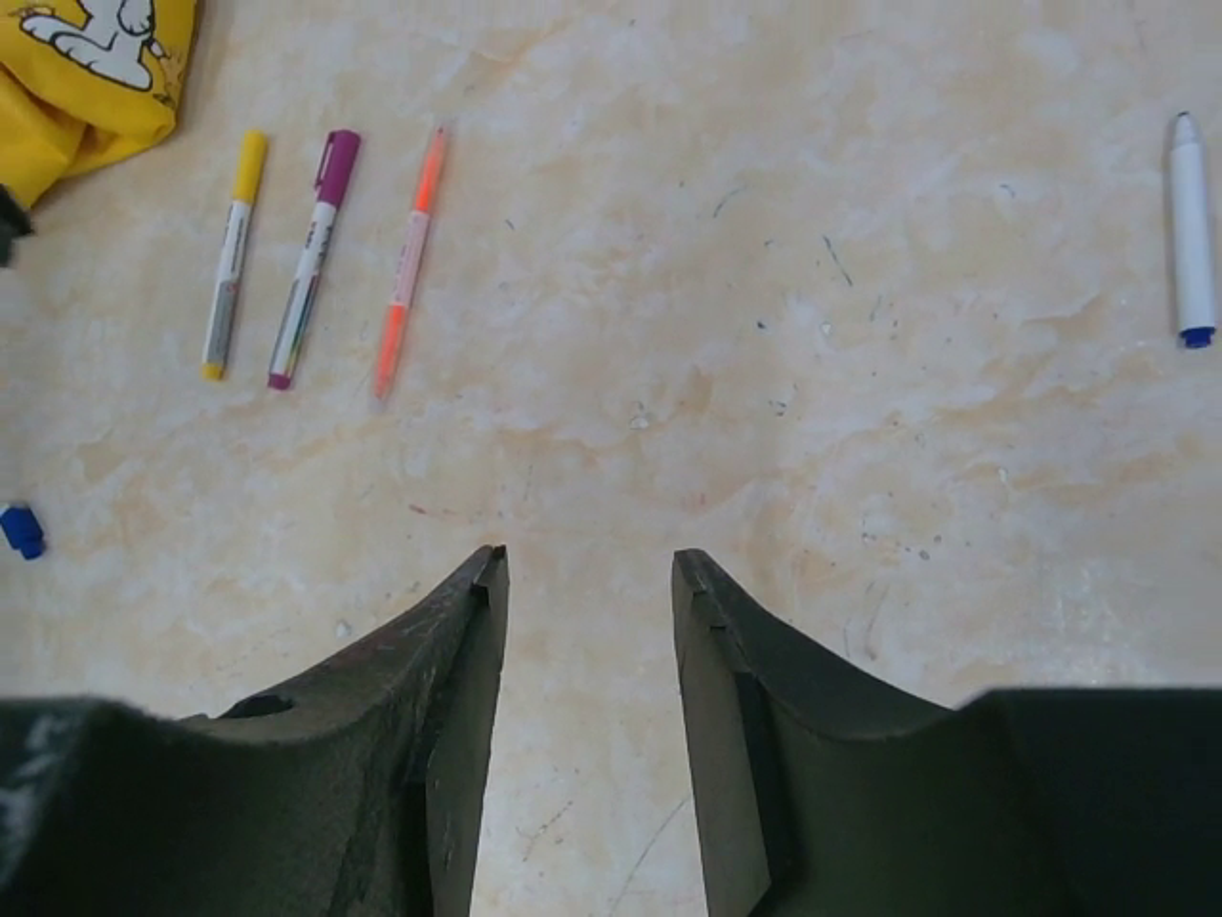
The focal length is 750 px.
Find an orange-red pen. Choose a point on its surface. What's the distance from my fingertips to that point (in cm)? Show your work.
Where the fingertips would meet: pixel (592, 566), depth ≈ 14.9 cm
Orange-red pen: pixel (409, 258), depth ≈ 36.4 cm
Ahead = object depth - fingertip depth = 36.4 - 14.9 = 21.5 cm
Right of the fingertips ≈ -9.4 cm
Down from the fingertips ≈ -12.1 cm
Straight-line distance = √(ahead² + right² + down²) = √(21.5² + (-9.4)² + (-12.1)²) = 26.4 cm
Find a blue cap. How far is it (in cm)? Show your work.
Pixel: (20, 532)
Opposite edges: (8, 509), (39, 555)
Size in pixels = √((39 - 8)² + (555 - 509)²) = 55 px
Physical size ≈ 3.3 cm
Distance from the camera = focal length · physical size / size in pixels = 750 · 3.3 / 55 = 45.0 cm
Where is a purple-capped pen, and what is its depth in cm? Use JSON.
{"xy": [312, 258], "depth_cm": 38.3}
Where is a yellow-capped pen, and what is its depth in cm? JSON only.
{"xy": [233, 251], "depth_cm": 40.3}
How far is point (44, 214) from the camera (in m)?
0.479
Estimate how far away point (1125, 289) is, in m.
0.261
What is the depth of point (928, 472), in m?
0.273
